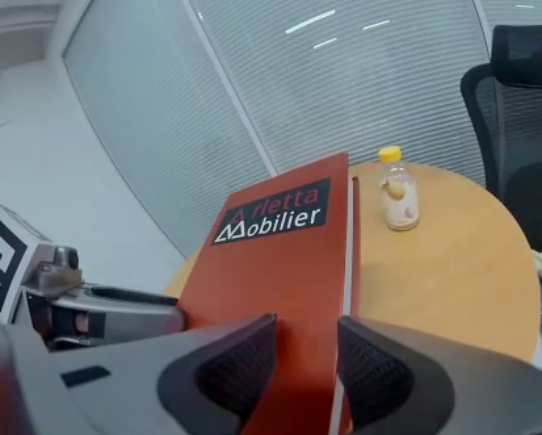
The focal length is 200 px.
Give me the direct distance from the surface at (x=143, y=251) to the surface at (x=257, y=359). Round it.
=> 154cm
distance camera the surface at (x=341, y=125)
Round it.
=> 74cm
Which object has the greater depth, the surface at (x=250, y=158) or the surface at (x=257, y=359)?
=> the surface at (x=250, y=158)
Give me the direct distance from the surface at (x=250, y=158) to the surface at (x=431, y=67). Round it.
=> 88cm
What's the camera's distance to the surface at (x=410, y=87)? Round it.
=> 57cm
In this picture, how far from the camera is the surface at (x=431, y=67)? Round it.
=> 49cm
Range to the surface at (x=327, y=142)? Round it.
=> 80cm
